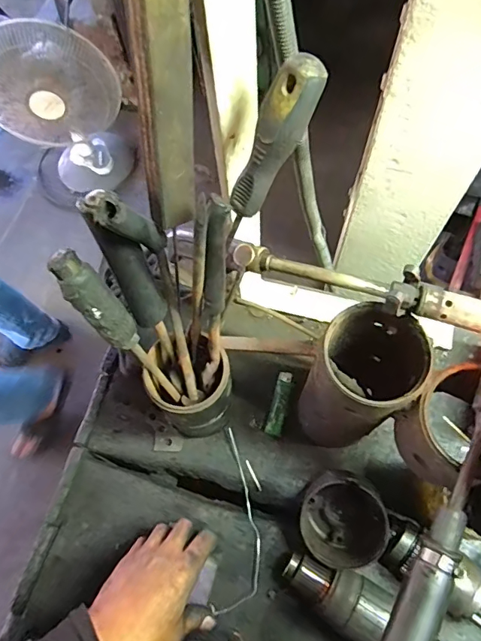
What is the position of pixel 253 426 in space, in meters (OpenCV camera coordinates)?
(0.016, 0.132, 0.587)

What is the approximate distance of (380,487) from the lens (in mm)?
561

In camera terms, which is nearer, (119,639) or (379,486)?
(119,639)

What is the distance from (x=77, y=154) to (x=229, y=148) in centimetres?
166.2

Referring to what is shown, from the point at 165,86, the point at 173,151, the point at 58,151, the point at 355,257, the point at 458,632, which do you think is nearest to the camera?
the point at 165,86

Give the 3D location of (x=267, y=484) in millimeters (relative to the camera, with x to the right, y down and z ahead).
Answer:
(32, 196, 564)

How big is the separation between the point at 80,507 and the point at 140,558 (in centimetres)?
14.4

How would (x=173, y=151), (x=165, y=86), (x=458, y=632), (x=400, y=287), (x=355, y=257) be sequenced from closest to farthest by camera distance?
1. (x=165, y=86)
2. (x=173, y=151)
3. (x=400, y=287)
4. (x=458, y=632)
5. (x=355, y=257)

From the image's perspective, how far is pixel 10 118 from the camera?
5.070ft

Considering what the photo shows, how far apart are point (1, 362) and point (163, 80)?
1.480m

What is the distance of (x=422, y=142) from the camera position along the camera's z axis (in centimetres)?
53.4

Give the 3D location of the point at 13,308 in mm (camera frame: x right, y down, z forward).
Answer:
(-636, -33, 1326)

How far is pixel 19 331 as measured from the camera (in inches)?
55.48

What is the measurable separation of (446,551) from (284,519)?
0.264 meters

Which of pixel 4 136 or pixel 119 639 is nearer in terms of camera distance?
pixel 119 639

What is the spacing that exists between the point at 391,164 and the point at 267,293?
219 millimetres

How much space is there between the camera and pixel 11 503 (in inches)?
55.87

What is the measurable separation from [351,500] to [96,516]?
298mm

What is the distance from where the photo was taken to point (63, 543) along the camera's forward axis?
546 mm

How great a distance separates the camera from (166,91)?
268 millimetres

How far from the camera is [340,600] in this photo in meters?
0.469

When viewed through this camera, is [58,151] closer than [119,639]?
No

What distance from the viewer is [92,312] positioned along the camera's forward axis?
361 millimetres
